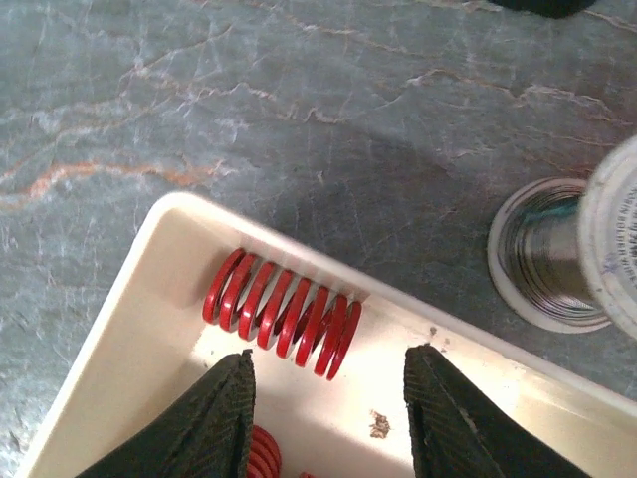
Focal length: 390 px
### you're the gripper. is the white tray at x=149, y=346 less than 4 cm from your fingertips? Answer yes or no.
No

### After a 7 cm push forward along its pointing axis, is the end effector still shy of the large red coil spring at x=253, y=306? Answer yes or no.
No

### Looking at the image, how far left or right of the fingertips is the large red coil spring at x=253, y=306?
About 22 mm to the left.

